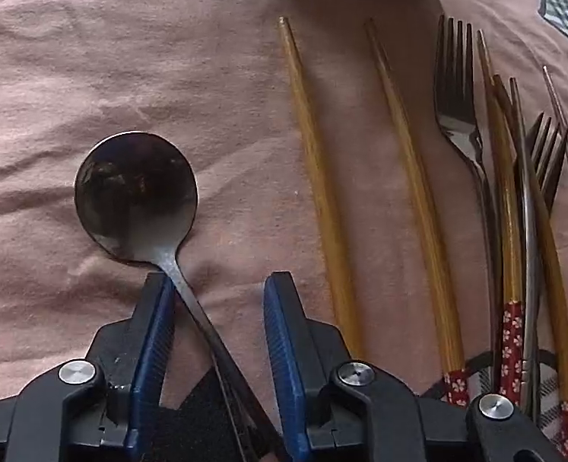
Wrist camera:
Which of the two, the steel spoon at (136, 193) or point (376, 113), is further from the camera?
Options: point (376, 113) | the steel spoon at (136, 193)
point (376, 113)
In this picture, how far from the camera is point (233, 377)?
Options: 28.1 cm | 18.5 cm | 42.6 cm | 12.2 cm
12.2 cm
Report the depth value at point (510, 30).
Options: 23.4 cm | 32.9 cm | 16.7 cm | 46.3 cm
23.4 cm
depth of point (534, 82)
Options: 87.5 cm | 173.4 cm | 22.2 cm | 44.1 cm
22.2 cm
Depth reading at point (378, 110)?
Options: 29.7 cm | 10.1 cm | 17.3 cm | 5.9 cm
17.3 cm
Depth estimate for point (17, 228), please.
Options: 20.8 cm | 38.6 cm | 6.1 cm | 11.3 cm
11.3 cm
Point (142, 43): more than 8.6 cm from the lens or not?
Options: No | Yes
Yes
